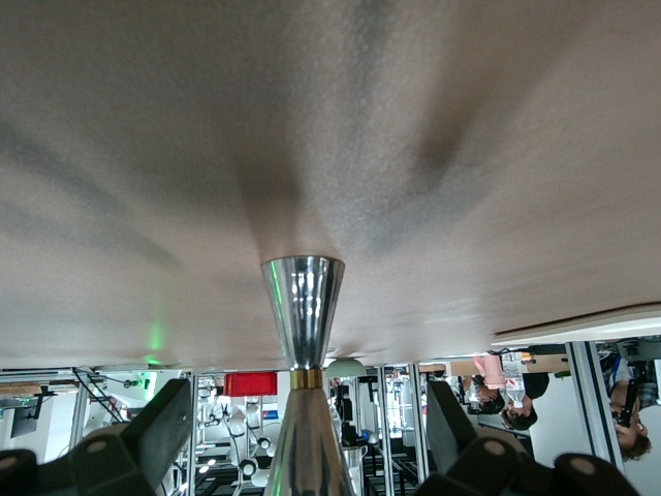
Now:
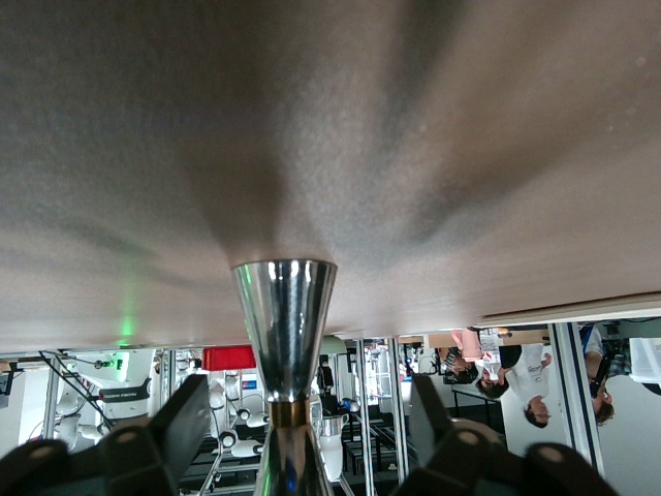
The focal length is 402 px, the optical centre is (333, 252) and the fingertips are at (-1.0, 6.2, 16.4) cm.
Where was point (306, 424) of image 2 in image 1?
[320, 389]
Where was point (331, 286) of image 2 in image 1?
[340, 279]
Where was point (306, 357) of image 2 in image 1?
[320, 333]
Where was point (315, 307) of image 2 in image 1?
[327, 294]
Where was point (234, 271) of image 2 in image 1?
[263, 266]
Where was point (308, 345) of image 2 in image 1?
[321, 324]
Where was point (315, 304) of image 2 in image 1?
[327, 292]
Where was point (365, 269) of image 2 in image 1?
[370, 267]
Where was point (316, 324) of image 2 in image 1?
[328, 307]
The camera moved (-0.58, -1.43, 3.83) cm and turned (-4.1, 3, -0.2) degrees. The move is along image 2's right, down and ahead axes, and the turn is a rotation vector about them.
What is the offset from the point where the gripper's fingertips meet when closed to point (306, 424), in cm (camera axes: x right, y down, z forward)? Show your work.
In image 1: (320, 389)
Lens distortion: small
Corrected for the turn = (320, 389) rotated by (4.1, -3, 0.2) degrees = (299, 358)
Disparity in y = 358 - 424 = -66 px
Pixels from centre = 358 - 252 = 106 px
Depth = (focal length * move down - pixels from centre * move ahead) / disparity = (402 * (-1.43) - 106 * 3.83) / (-66) = (-574.86 - 405.98) / (-66) = -980.84 / (-66) = 14.9 cm
Right of the camera = (x - centre x) * depth / focal length = (306 - 333) * 14.9 / 402 = -1.0 cm
Down from the camera = (y - centre y) * depth / focal length = (424 - 252) * 14.9 / 402 = 6.4 cm
From the fingertips = (right, down, depth) - fingertips = (-1.0, 6.4, 14.9) - (-1.0, 6.2, 16.4) = (0.0, 0.2, -1.5) cm
Between the fingers? yes
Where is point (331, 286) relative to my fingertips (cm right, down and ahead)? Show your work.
In image 1: (340, 279)
Lens distortion: small
Corrected for the turn = (340, 279) rotated by (4.1, -3, 0.2) degrees = (319, 250)
Disparity in y = 250 - 286 = -36 px
Pixels from centre = 250 - 252 = -2 px
Depth = (focal length * move down - pixels from centre * move ahead) / disparity = (402 * (-1.43) - (-2) * 3.83) / (-36) = (-574.86 - (-7.66)) / (-36) = -567.2 / (-36) = 15.8 cm
Right of the camera = (x - centre x) * depth / focal length = (331 - 333) * 15.8 / 402 = -0.1 cm
Down from the camera = (y - centre y) * depth / focal length = (286 - 252) * 15.8 / 402 = 1.3 cm
From the fingertips = (right, down, depth) - fingertips = (-0.1, 1.3, 15.8) - (-1.0, 6.2, 16.4) = (0.9, -4.9, -0.6) cm
Between the fingers? no
